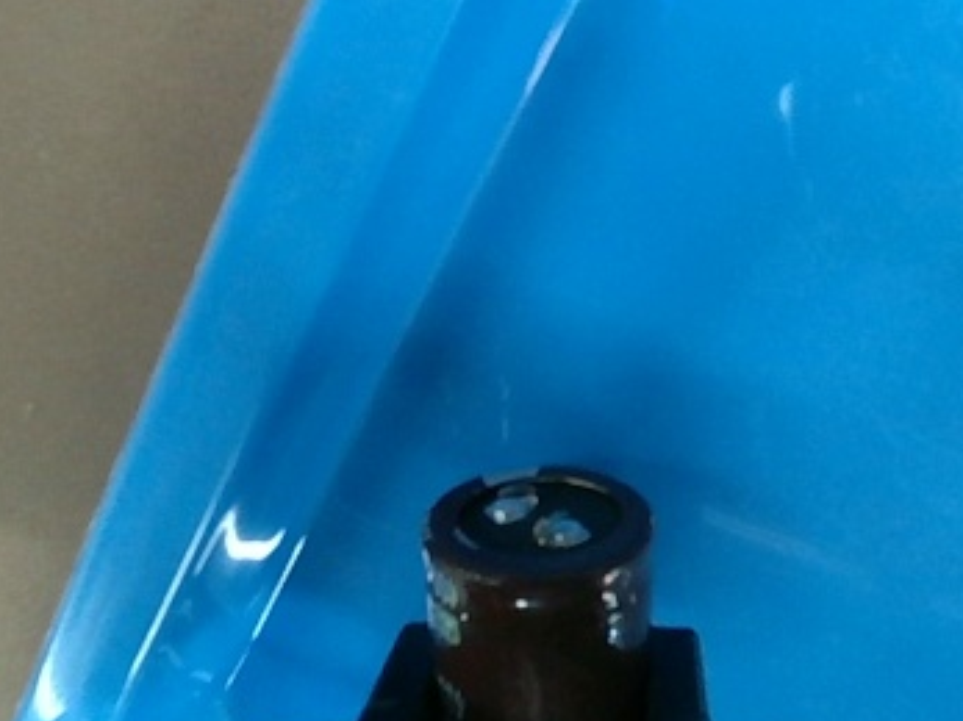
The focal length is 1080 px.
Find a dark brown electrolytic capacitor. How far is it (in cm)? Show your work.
Pixel: (539, 578)
Edges: (448, 714), (645, 714)
Apparent size = 645 − 448 = 197 px
Actual size ≈ 2.4 cm
Distance from the camera = focal length × actual size ÷ apparent size = 1080 × 2.4 ÷ 197 = 13.2 cm
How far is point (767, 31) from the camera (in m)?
0.134
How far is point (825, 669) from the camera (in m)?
0.175
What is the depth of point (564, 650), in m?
0.125
